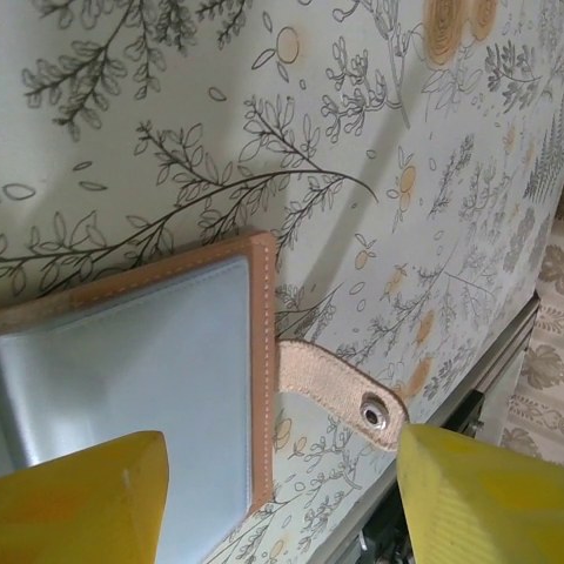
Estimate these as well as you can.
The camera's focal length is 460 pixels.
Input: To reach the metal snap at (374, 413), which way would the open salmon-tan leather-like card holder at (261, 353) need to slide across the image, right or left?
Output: Right
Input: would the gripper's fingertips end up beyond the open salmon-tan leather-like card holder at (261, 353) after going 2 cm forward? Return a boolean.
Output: False
